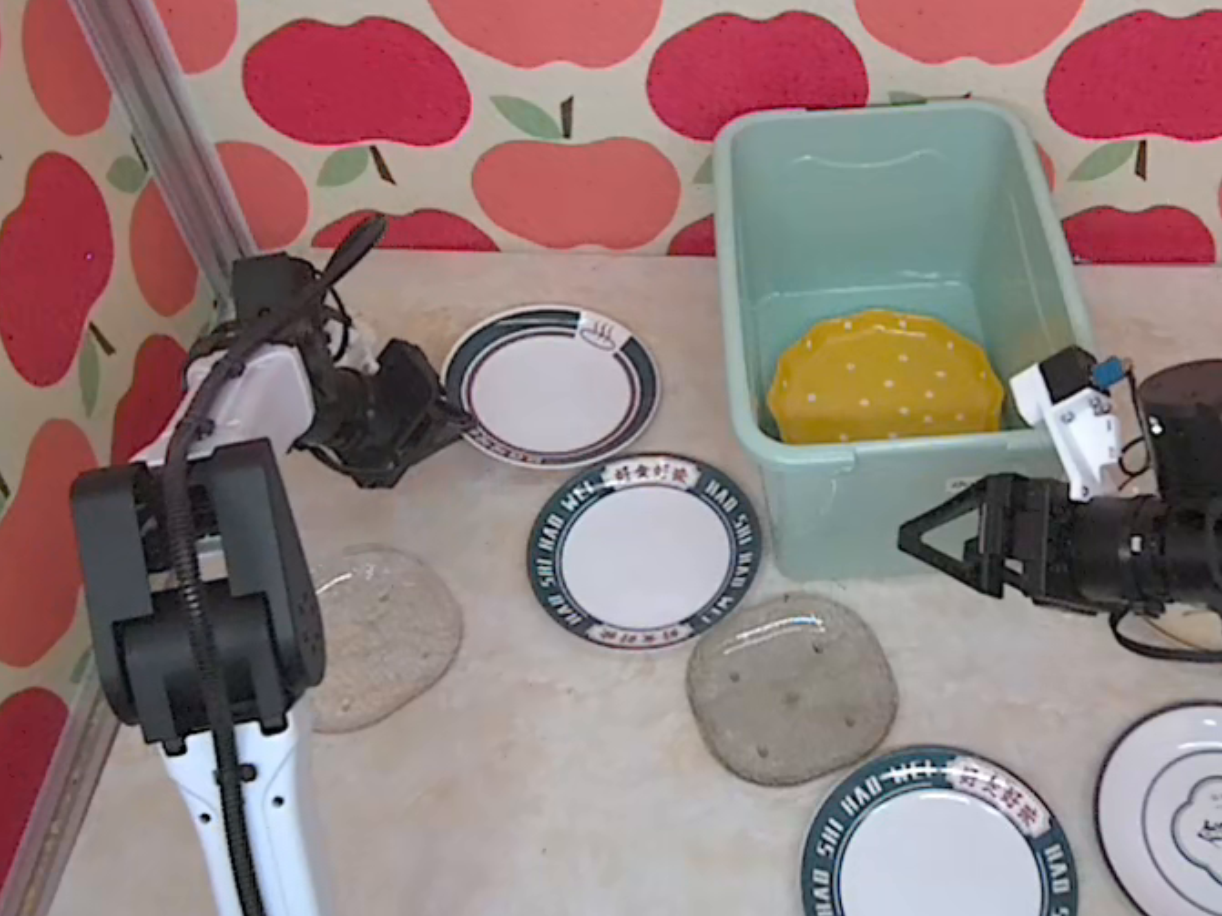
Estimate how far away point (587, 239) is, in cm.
126.0
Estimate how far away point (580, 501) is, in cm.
106.1
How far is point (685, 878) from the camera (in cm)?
88.3
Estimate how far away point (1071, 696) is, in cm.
96.6
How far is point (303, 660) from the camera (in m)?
0.637
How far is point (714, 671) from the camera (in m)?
0.968
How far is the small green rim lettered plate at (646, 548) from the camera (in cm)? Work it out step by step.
Edge pixels: (529, 548), (762, 548)
Actual size ≈ 18.1 cm
Apparent size = 762 - 529 = 233 px
Focal length ≈ 1330 px
Depth = focal length × actual size / apparent size = 1330 × 18.1 / 233 = 103.3 cm
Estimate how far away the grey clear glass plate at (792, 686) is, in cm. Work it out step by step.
Edge pixels: (689, 686), (895, 686)
Actual size ≈ 14.9 cm
Apparent size = 895 - 689 = 206 px
Depth = focal length × actual size / apparent size = 1330 × 14.9 / 206 = 96.2 cm
